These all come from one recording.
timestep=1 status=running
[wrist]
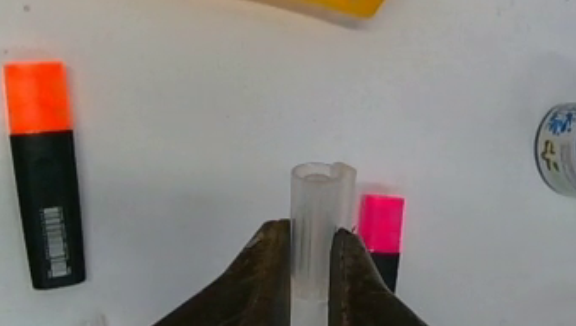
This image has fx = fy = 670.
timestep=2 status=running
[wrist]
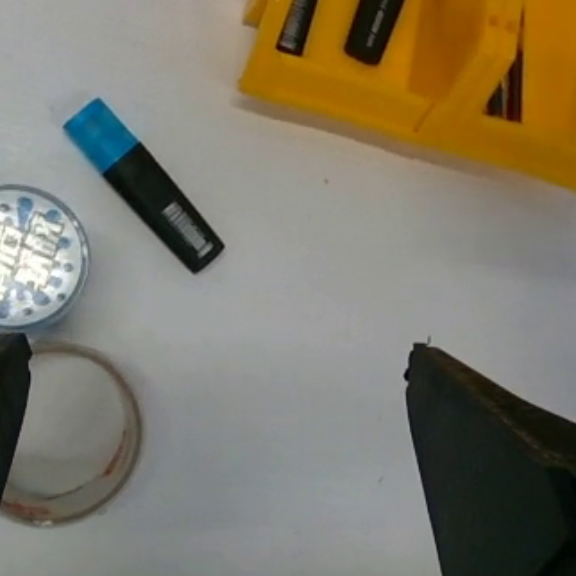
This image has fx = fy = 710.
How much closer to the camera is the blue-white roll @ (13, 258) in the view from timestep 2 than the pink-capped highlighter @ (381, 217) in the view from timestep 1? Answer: 9 centimetres
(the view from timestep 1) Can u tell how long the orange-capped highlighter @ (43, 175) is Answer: Approx. 10 centimetres
